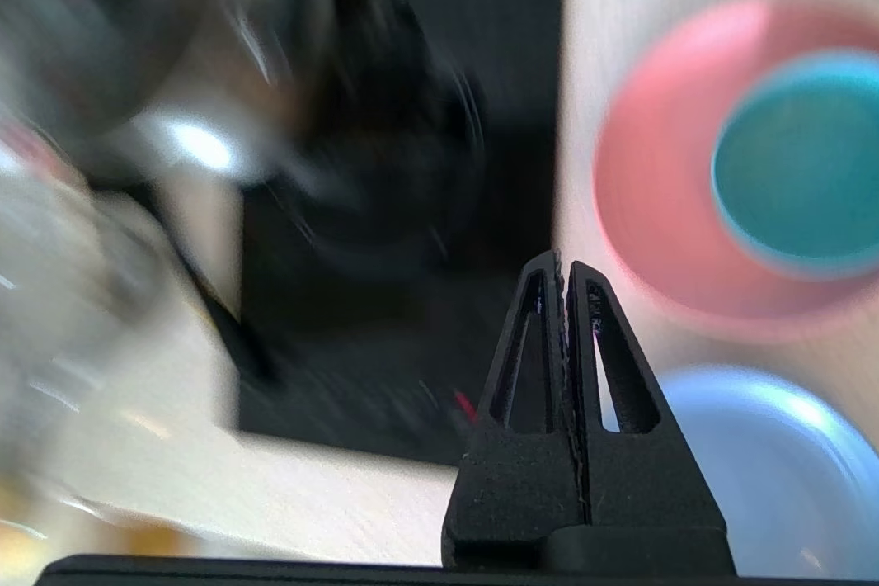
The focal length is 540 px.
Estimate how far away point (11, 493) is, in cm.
56.2
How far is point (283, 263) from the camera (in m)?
0.476
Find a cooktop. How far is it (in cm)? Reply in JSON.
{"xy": [389, 248], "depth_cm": 43.8}
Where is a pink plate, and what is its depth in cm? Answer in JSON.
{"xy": [740, 302], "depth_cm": 33.7}
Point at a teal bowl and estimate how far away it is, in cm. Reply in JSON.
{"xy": [832, 151], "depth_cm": 32.8}
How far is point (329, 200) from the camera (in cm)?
45.9
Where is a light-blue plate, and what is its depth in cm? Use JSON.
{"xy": [806, 493], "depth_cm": 33.5}
